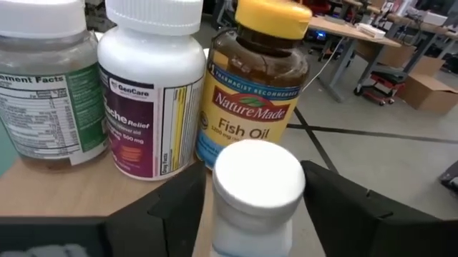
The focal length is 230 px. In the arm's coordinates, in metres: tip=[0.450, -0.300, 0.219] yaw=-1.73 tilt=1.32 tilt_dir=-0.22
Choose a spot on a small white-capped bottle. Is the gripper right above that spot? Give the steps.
Small white-capped bottle: pixel (255, 187)
Going straight down, the gripper lands at: (252, 168)
Gap right in the image ≈ -0.003 m
Gap up in the image ≈ -0.020 m
Image right, in the arm's axes = (cos(yaw), sin(yaw)) = (cos(-1.73), sin(-1.73)) = (-0.159, -0.987)
Image up, in the arm's axes = (-sin(yaw), cos(yaw)) = (0.987, -0.159)
Move = gap right × image right + gap up × image up = -0.003 × (-0.159, -0.987) + (-0.020) × (0.987, -0.159) = (-0.019, 0.006) m
Goal = tip + move = (0.450, -0.300) + (-0.019, 0.006) = (0.431, -0.294) m
Distance to move = √((-0.019)² + 0.006²) = 0.01992 m
Lined up (within 0.02 m)? 0.01992 < 0.02, so yes
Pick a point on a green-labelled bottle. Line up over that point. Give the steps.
Green-labelled bottle: pixel (46, 93)
Going straight down, the gripper lands at: (252, 168)
Gap right in the image ≈ -0.119 m
Gap up in the image ≈ 0.043 m
Image right, in the arm's axes = (cos(yaw), sin(yaw)) = (cos(-1.73), sin(-1.73)) = (-0.159, -0.987)
Image up, in the arm's axes = (-sin(yaw), cos(yaw)) = (0.987, -0.159)
Move = gap right × image right + gap up × image up = -0.119 × (-0.159, -0.987) + 0.043 × (0.987, -0.159) = (0.061, 0.111) m
Goal = tip + move = (0.450, -0.300) + (0.061, 0.111) = (0.511, -0.189) m
Distance to move = √(0.061² + 0.111²) = 0.127 m
Lined up to begin with (within 0.02 m)? 0.127 ≥ 0.02, so no
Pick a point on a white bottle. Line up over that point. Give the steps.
White bottle: pixel (149, 93)
Going straight down, the gripper lands at: (252, 168)
Gap right in the image ≈ -0.060 m
Gap up in the image ≈ 0.044 m
Image right, in the arm's axes = (cos(yaw), sin(yaw)) = (cos(-1.73), sin(-1.73)) = (-0.159, -0.987)
Image up, in the arm's axes = (-sin(yaw), cos(yaw)) = (0.987, -0.159)
Move = gap right × image right + gap up × image up = -0.060 × (-0.159, -0.987) + 0.044 × (0.987, -0.159) = (0.053, 0.052) m
Goal = tip + move = (0.450, -0.300) + (0.053, 0.052) = (0.503, -0.248) m
Distance to move = √(0.053² + 0.052²) = 0.074 m
Lined up to begin with (within 0.02 m)? 0.074 ≥ 0.02, so no
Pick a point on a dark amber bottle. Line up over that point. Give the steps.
Dark amber bottle: pixel (255, 85)
Going straight down, the gripper lands at: (252, 168)
Gap right in the image ≈ 0.002 m
Gap up in the image ≈ 0.058 m
Image right, in the arm's axes = (cos(yaw), sin(yaw)) = (cos(-1.73), sin(-1.73)) = (-0.159, -0.987)
Image up, in the arm's axes = (-sin(yaw), cos(yaw)) = (0.987, -0.159)
Move = gap right × image right + gap up × image up = 0.002 × (-0.159, -0.987) + 0.058 × (0.987, -0.159) = (0.057, -0.011) m
Goal = tip + move = (0.450, -0.300) + (0.057, -0.011) = (0.507, -0.311) m
Distance to move = √(0.057² + (-0.011)²) = 0.058 m
Lined up to begin with (within 0.02 m)? 0.058 ≥ 0.02, so no
